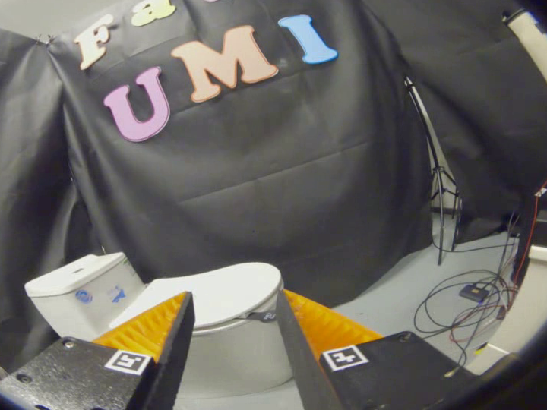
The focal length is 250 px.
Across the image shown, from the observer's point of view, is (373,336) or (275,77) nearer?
(373,336)

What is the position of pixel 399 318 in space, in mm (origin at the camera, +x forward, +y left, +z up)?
(597, -402, -406)

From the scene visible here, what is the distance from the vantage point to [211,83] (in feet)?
2.479

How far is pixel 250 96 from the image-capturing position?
772 mm

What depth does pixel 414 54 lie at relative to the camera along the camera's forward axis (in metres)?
0.665

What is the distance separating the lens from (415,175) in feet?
2.854

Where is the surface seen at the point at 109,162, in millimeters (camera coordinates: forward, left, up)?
(807, 655, 184)

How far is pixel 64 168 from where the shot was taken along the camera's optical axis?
70.5 centimetres

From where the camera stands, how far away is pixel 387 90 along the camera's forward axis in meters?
0.782

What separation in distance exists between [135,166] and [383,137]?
3.066 ft

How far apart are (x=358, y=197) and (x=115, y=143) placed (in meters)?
0.967

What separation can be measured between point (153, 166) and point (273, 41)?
2.361 ft

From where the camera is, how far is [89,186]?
2.476ft

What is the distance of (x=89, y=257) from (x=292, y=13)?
134.2 centimetres

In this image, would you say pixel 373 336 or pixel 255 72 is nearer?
pixel 373 336

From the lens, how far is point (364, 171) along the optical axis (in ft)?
2.669

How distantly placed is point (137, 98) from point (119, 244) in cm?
68.5

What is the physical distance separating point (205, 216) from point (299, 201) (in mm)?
328

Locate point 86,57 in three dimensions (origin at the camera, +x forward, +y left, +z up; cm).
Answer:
(72.2, 91.3, 84.3)

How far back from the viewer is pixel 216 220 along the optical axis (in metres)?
0.827
